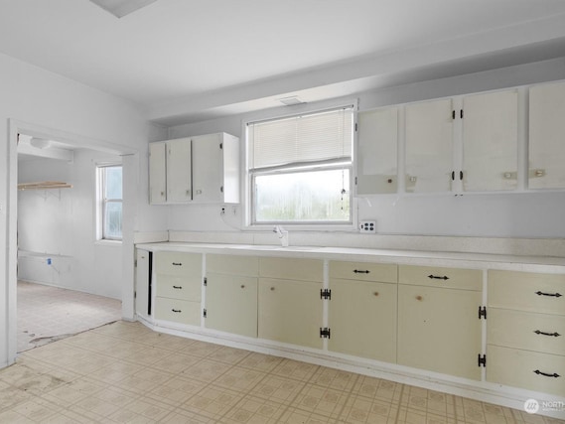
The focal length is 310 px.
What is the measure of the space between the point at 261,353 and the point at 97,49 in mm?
3121

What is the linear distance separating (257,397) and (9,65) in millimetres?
3529

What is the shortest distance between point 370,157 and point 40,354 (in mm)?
3663

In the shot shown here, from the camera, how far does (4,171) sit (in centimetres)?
276

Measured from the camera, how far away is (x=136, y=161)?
4070mm

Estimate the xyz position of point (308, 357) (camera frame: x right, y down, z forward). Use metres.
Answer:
(0.23, 1.33, 2.86)

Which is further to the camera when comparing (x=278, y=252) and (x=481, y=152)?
(x=278, y=252)

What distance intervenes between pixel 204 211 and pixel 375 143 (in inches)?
94.1

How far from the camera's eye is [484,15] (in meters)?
2.24

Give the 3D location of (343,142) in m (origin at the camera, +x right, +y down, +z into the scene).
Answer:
(0.64, -0.74, 3.35)

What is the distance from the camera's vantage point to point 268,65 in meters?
2.96

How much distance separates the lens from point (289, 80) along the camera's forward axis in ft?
10.5

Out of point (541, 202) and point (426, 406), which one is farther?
point (541, 202)

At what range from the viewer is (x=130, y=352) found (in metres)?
3.09

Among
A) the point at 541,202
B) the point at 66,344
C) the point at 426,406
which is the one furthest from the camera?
the point at 66,344

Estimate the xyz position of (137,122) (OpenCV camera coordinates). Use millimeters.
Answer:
(-1878, -1157, 4043)

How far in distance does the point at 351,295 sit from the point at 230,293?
1242 mm

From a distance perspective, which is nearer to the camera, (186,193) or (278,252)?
(278,252)

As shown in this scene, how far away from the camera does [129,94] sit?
12.1 ft

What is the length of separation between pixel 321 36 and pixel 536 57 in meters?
1.73

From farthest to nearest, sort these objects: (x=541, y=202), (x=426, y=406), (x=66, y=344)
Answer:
(x=66, y=344) → (x=541, y=202) → (x=426, y=406)

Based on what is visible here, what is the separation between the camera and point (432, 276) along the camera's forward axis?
7.90 feet

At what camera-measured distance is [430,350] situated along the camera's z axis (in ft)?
7.90
